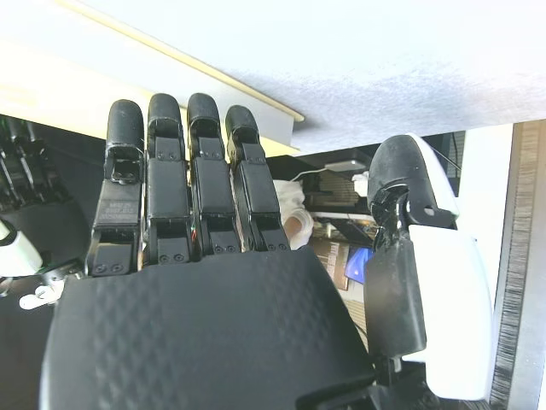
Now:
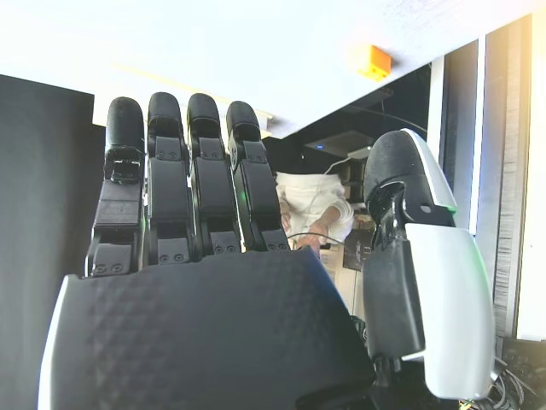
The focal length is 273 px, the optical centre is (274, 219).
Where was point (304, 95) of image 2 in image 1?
[407, 106]
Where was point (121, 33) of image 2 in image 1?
out of view
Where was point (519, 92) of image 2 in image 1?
out of view
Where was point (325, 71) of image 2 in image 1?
[507, 73]
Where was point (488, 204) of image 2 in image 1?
out of view
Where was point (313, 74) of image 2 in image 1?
[473, 74]
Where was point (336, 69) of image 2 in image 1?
[533, 74]
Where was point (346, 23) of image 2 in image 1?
out of view
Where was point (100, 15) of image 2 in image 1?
out of view
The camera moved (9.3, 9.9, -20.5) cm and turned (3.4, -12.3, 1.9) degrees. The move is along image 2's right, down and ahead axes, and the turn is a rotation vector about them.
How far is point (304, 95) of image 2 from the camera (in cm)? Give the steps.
In image 1: (407, 106)
Lens distortion: small
Without the rotation = (407, 106) rotated by (-3.4, 12.3, -1.9) degrees = (480, 104)
Shift in x = 480 - 304 = 176 px
Pixels from centre = 480 - 274 = 206 px
Depth = (focal length · move right - pixels from centre · move ahead) / shift = (273 · 9.3 - 206 · (-20.5)) / 176 = (2538.9 - (-4223)) / 176 = 6761.9 / 176 = 38.4 cm
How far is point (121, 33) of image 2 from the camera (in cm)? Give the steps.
In image 1: out of view, so can't triangulate
Depth ≈ 27.5 cm
